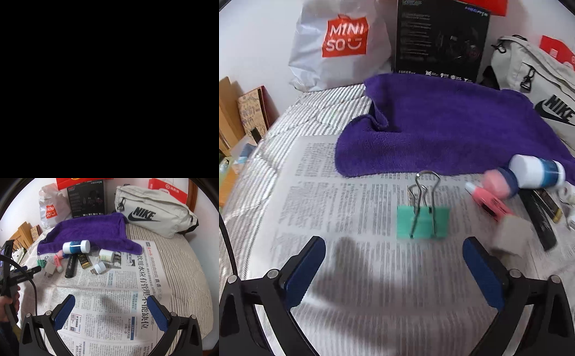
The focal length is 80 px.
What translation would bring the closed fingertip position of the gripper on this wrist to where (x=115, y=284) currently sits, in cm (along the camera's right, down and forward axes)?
(0.8, -0.8, 5.0)

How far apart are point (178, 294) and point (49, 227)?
0.719 metres

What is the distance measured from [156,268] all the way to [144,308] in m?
0.112

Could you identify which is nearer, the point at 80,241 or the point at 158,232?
the point at 80,241

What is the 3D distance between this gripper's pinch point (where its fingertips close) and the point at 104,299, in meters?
0.037

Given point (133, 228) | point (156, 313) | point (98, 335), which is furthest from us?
point (133, 228)

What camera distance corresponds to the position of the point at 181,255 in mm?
234

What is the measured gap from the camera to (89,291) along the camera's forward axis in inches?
6.29

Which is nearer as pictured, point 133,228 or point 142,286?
point 142,286

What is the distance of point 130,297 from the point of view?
0.156 m

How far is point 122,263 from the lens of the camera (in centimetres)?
21.5

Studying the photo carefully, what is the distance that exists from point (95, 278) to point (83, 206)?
43.9 cm

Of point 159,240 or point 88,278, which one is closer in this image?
point 88,278

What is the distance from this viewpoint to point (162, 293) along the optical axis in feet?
0.503

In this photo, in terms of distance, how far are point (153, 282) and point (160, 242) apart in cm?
18.9

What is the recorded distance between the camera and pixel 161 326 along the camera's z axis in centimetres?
6.0

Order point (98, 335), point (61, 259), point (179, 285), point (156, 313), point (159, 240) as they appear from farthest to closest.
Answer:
point (159, 240), point (61, 259), point (179, 285), point (98, 335), point (156, 313)

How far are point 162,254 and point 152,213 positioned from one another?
176mm

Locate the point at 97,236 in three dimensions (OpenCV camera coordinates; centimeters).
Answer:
(-5.0, -12.3, 28.0)

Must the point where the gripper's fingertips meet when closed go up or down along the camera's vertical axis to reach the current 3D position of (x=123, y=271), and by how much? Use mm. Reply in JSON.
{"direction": "up", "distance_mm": 36}

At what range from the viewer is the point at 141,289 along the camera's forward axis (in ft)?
0.542

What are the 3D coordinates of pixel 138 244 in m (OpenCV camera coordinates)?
(0.074, -0.073, 0.216)

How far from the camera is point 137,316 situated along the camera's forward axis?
14.1 cm

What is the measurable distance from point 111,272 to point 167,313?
6.02 inches

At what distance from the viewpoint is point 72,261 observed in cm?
21.1

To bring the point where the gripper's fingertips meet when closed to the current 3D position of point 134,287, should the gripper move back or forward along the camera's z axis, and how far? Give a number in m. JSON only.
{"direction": "forward", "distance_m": 0.041}

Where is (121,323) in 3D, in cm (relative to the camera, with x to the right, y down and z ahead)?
(2.0, 9.8, 13.6)
